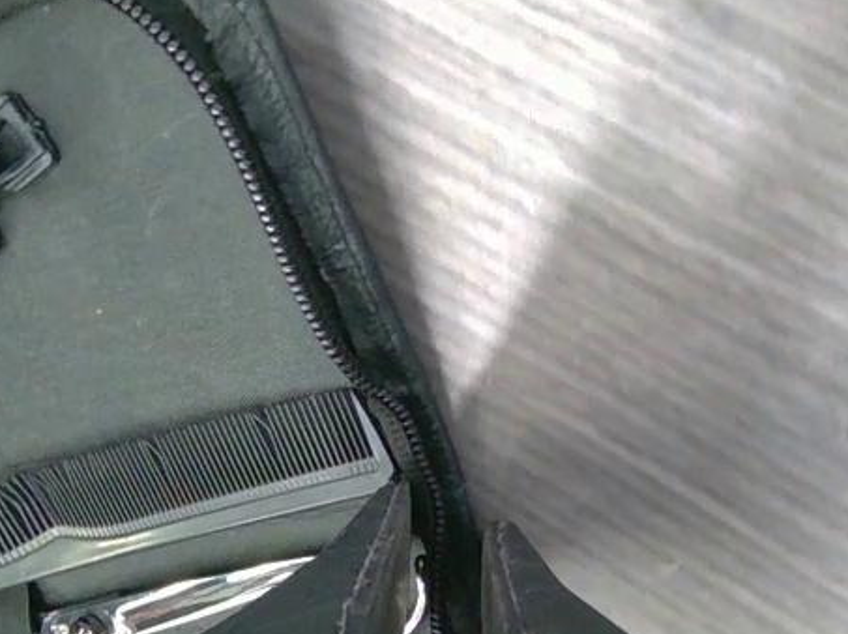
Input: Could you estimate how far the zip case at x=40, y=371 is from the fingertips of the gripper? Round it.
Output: Approximately 0.10 m.
